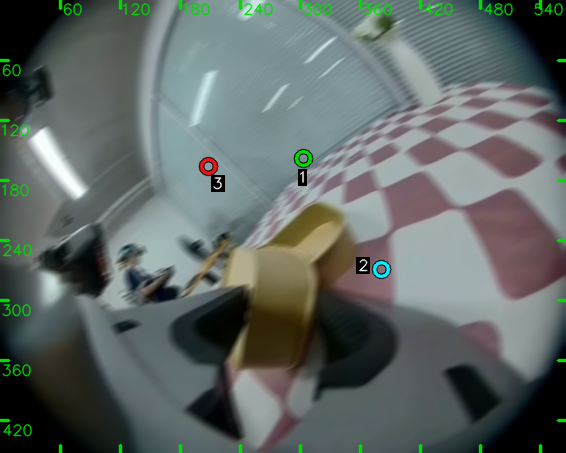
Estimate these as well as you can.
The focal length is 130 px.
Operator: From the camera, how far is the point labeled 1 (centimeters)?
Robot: 75.3
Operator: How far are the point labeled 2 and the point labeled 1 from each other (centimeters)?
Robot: 78.4
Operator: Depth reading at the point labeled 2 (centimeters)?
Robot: 9.7
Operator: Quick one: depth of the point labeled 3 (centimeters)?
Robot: 111.5
